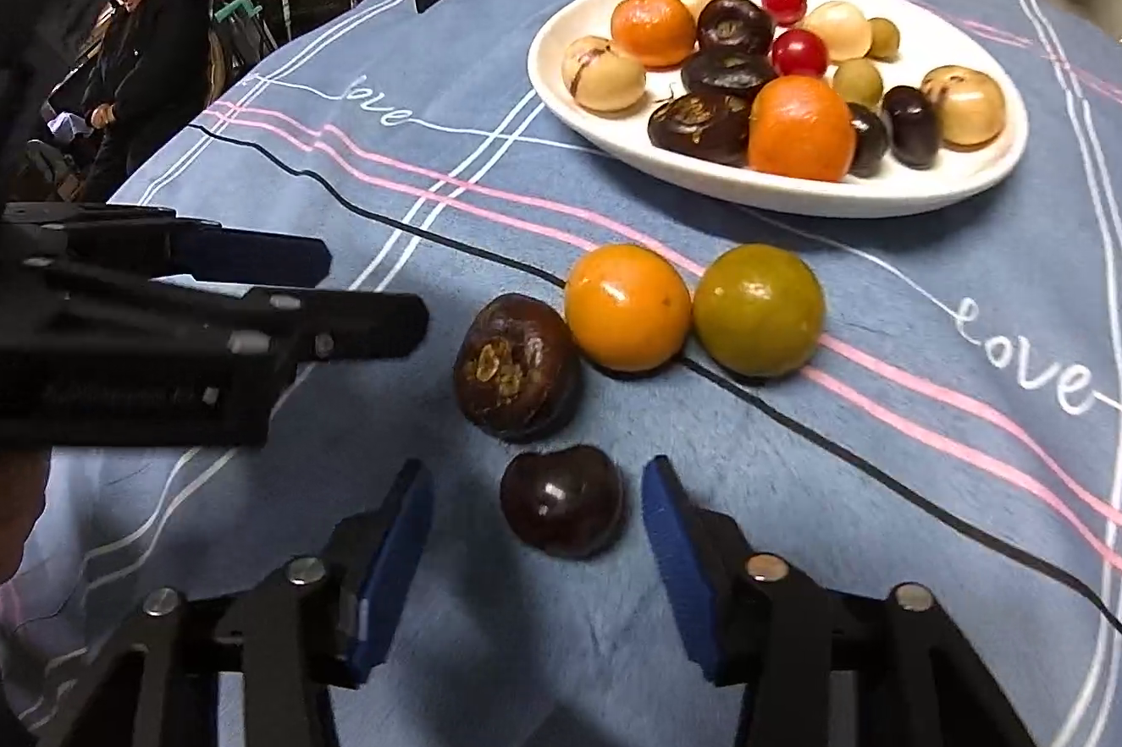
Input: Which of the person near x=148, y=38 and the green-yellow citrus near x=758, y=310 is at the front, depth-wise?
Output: The green-yellow citrus
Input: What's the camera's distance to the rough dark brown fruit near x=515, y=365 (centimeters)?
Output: 14.2 cm
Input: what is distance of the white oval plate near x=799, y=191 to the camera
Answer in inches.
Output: 5.6 in
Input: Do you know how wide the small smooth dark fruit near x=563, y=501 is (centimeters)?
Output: 3.1 cm
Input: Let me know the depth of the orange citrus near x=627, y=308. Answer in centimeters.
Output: 14.1 cm
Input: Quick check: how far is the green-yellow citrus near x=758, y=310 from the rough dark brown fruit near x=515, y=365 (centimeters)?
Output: 6.8 cm
